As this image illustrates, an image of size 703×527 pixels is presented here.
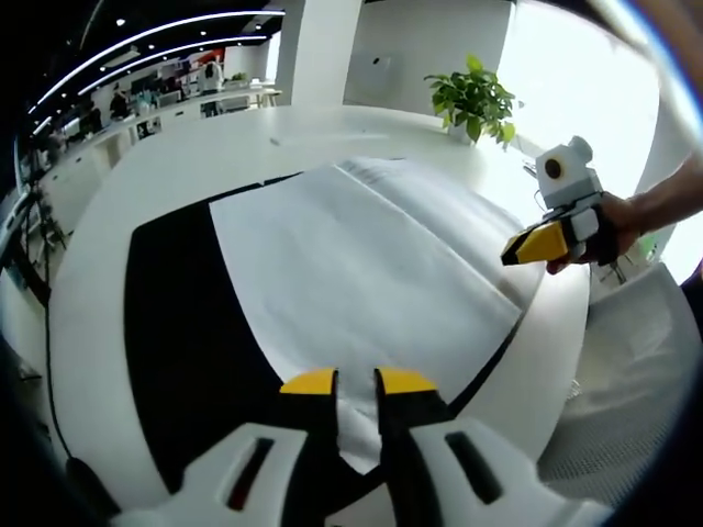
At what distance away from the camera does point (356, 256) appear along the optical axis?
19.6 centimetres

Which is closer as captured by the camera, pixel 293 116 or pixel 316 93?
pixel 293 116

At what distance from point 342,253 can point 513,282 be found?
17.3 centimetres

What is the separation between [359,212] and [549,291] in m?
0.252

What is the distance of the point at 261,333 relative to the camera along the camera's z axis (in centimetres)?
13.8

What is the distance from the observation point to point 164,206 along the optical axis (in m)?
0.219

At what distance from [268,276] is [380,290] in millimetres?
87

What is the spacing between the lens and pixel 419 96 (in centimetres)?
225.0

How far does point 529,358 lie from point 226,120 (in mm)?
930

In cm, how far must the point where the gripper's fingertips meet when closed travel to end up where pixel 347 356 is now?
2.2

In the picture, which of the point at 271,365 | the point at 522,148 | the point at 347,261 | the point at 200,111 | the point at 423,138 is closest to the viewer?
the point at 271,365

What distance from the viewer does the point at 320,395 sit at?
0.081 meters

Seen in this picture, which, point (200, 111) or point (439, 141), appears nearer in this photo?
point (439, 141)

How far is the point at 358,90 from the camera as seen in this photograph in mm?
2798

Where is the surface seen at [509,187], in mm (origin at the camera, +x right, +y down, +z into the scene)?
(376, -187, 456)

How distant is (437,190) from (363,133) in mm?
333

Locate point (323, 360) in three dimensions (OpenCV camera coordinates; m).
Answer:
(-0.019, 0.059, 0.131)

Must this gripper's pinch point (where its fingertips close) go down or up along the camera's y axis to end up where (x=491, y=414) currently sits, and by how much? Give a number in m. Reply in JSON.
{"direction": "down", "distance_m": 0.045}

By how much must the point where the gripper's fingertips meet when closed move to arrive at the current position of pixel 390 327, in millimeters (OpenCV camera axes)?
(20, -15, 37)

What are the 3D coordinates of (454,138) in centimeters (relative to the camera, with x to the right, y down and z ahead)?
(38.3, -48.5, 75.1)

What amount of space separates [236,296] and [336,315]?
0.076m

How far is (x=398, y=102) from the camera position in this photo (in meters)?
2.515

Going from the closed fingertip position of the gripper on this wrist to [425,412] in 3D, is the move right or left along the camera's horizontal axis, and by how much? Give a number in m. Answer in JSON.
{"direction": "right", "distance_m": 0.021}

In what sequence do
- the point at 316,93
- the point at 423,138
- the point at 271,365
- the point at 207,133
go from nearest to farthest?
the point at 271,365, the point at 207,133, the point at 423,138, the point at 316,93

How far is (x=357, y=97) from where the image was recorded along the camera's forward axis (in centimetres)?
288.4

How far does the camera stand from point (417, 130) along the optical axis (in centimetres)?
71.2

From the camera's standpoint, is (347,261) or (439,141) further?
(439,141)
